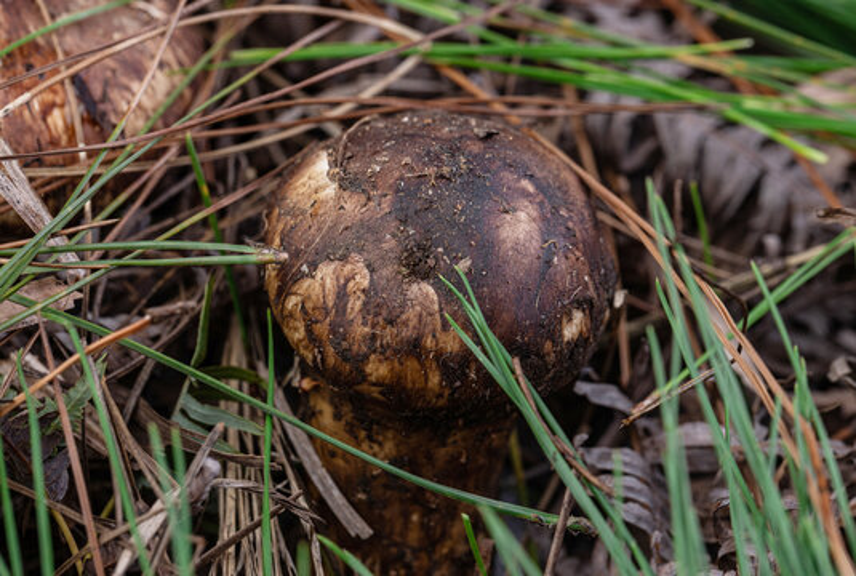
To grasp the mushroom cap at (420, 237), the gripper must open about 6.2 centimeters.
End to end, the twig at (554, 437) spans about 2.7 centimeters.
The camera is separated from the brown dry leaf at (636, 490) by 21.3 centimeters.
